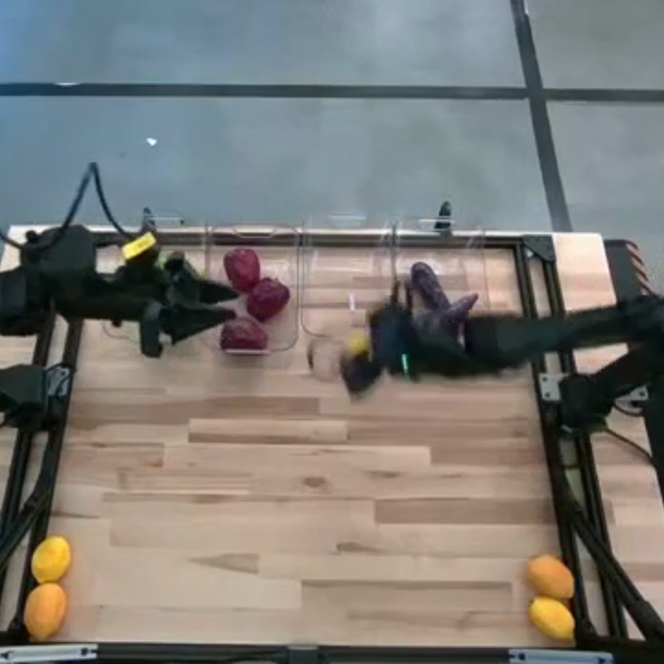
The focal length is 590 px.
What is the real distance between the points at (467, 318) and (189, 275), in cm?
35.6
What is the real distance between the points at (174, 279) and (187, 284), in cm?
1.9
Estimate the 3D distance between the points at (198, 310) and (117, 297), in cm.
9.6
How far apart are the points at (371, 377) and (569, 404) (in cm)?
33.3
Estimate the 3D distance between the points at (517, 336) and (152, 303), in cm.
42.9
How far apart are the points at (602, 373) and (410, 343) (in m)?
0.348
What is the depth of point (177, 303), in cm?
64.8
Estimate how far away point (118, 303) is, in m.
0.673
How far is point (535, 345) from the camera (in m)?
0.697
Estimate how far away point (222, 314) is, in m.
0.674
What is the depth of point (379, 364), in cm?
84.3
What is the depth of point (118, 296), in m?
0.672
